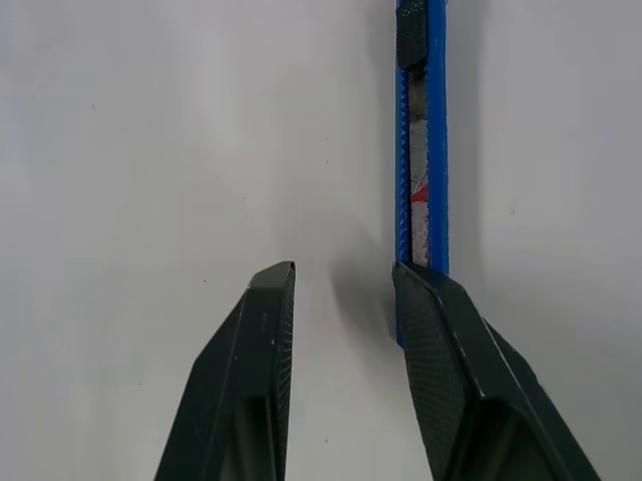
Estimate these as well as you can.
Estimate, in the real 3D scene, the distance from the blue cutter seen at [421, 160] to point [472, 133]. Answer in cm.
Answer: approx. 1.6 centimeters
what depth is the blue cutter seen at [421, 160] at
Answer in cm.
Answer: approx. 10.4 centimeters
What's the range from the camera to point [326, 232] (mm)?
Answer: approx. 116 millimeters
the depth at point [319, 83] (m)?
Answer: approx. 0.120 meters
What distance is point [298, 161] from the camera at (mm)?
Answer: approx. 119 millimeters
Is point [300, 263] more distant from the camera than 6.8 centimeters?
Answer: yes
